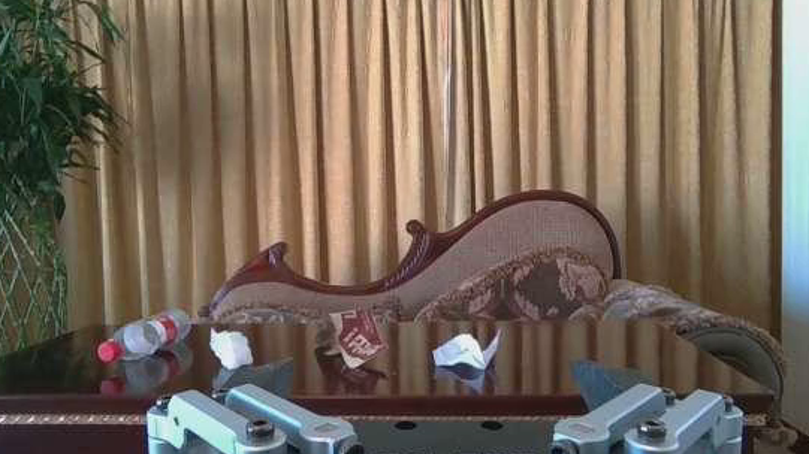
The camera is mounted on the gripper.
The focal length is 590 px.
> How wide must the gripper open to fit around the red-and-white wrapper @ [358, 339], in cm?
About 7.3 cm.
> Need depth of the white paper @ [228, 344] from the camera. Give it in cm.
It's 91.7 cm away.
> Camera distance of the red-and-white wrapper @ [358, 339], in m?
Around 0.946 m.
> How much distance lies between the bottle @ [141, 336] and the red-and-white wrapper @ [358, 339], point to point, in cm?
I get 35.7 cm.
